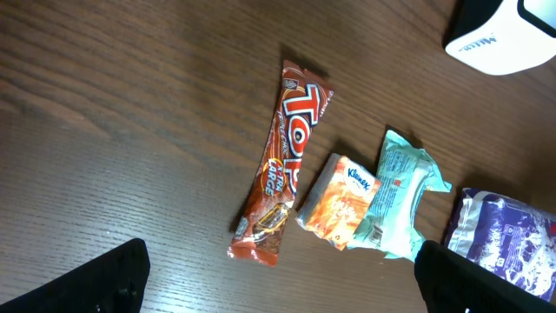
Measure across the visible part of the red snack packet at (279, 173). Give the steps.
Actual size ~ 16.9 cm
Opposite edges: (254, 259), (309, 72)
Size in the image = sqrt((309 - 254)**2 + (259 - 72)**2) = 195 px
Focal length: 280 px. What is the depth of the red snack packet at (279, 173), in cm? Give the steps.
Depth = focal length * actual size / size in the image = 280 * 16.9 / 195 = 24.3 cm
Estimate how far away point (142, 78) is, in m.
0.219
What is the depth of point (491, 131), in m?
0.332
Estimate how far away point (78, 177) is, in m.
0.216
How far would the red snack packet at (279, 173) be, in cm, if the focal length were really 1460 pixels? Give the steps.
Depth = focal length * actual size / size in the image = 1460 * 16.9 / 195 = 126.5 cm
